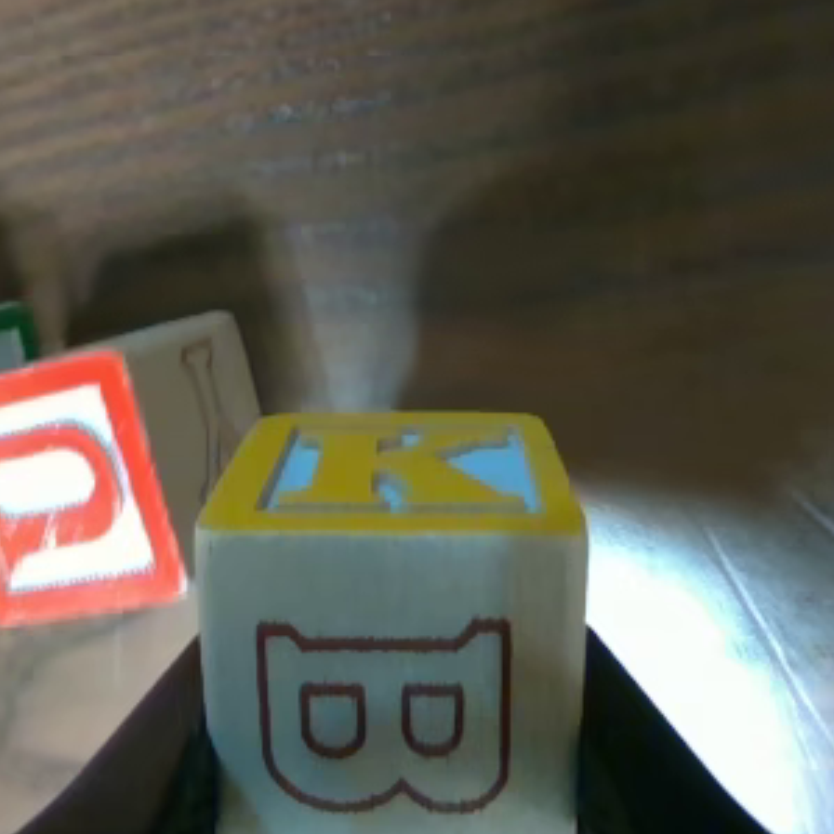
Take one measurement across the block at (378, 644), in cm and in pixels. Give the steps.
Physical size ≈ 3.1 cm
Edge pixels: (202, 644), (584, 644)
Size in the image = 584 - 202 = 382 px
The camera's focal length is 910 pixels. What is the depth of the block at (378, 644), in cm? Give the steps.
Distance from the camera = focal length * physical size / size in the image = 910 * 3.1 / 382 = 7.4 cm
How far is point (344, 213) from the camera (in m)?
0.120
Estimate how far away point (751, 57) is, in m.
0.103
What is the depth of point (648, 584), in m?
0.119
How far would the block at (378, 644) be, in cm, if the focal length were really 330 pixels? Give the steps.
Distance from the camera = focal length * physical size / size in the image = 330 * 3.1 / 382 = 2.7 cm
